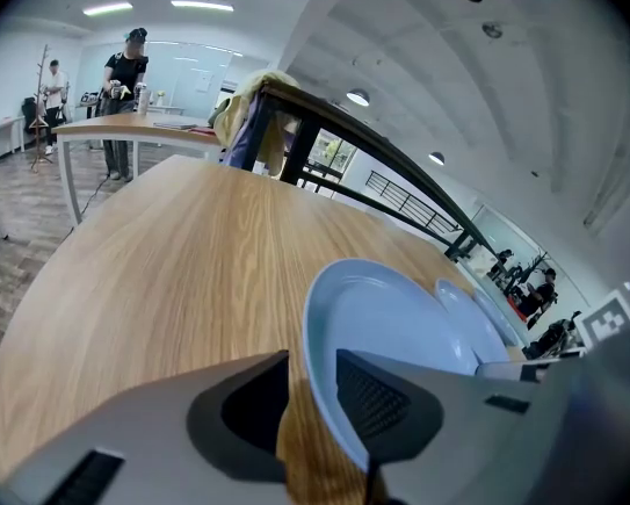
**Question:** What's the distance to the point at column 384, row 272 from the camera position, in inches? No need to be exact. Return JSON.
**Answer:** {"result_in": 8}

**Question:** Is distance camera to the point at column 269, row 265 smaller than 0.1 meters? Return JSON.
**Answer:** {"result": false}

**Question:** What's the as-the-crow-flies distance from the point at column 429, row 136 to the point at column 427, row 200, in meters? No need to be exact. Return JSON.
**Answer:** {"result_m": 2.11}

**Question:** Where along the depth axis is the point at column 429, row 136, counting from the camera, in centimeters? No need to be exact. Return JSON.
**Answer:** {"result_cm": 455}

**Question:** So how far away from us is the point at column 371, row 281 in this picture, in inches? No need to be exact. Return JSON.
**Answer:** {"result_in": 7}

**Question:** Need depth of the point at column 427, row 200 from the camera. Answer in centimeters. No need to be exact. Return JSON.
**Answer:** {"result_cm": 529}

